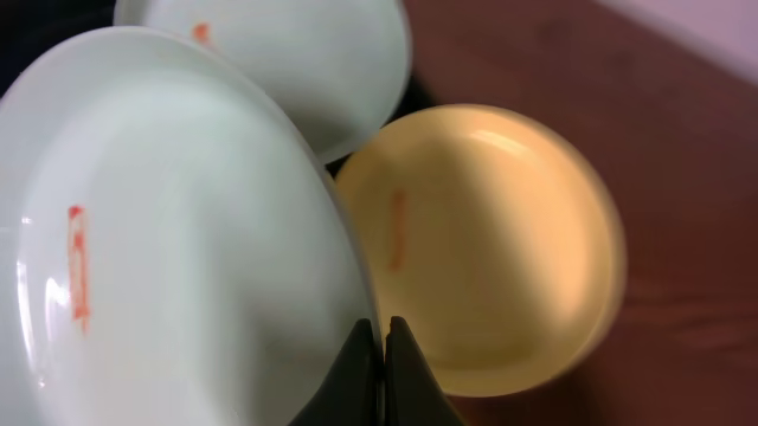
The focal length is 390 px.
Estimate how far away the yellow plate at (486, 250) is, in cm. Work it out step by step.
True size ≈ 18.7 cm
Edge pixels: (447, 106), (535, 386)
Size in the image = √((535 − 447)² + (386 − 106)²) = 294 px
Distance from the camera = focal length × true size / size in the image = 390 × 18.7 / 294 = 24.8 cm
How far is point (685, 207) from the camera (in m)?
0.360
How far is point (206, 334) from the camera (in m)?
0.128
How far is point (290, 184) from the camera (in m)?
0.109
